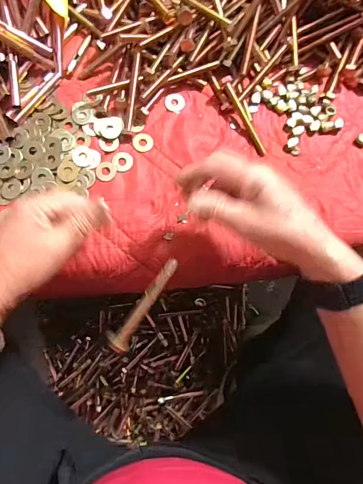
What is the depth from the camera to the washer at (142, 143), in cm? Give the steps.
Edge pixels: (132, 143), (153, 143)
True size parallel to the image plane ≈ 2.6 cm
Size in pixels = 153 - 132 = 21 px
Focal length ≈ 350 px
Distance from the camera = focal length · true size / size in pixels = 350 · 2.6 / 21 = 43.3 cm
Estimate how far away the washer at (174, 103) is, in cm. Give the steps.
Edge pixels: (164, 103), (185, 103)
True size parallel to the image plane ≈ 2.7 cm
Size in pixels = 185 - 164 = 21 px
Distance from the camera = focal length · true size / size in pixels = 350 · 2.7 / 21 = 45.0 cm
